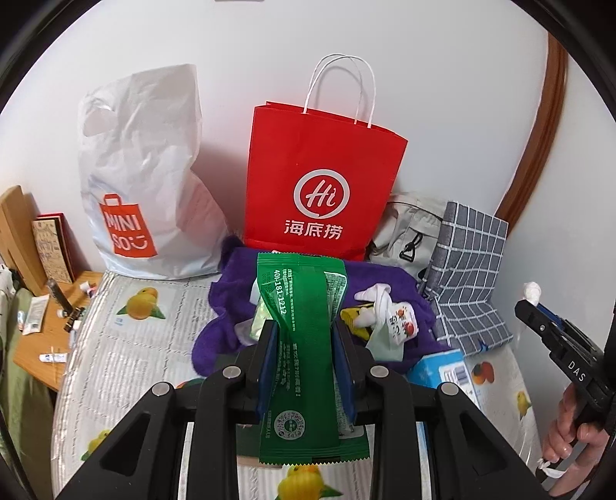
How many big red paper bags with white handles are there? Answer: Just one
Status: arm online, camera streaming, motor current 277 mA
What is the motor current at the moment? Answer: The motor current is 277 mA.
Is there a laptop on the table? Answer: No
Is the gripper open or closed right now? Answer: Closed, on a green packet
i need the depth for the long green snack packet at 303,346 Answer: Estimated at 115 millimetres.
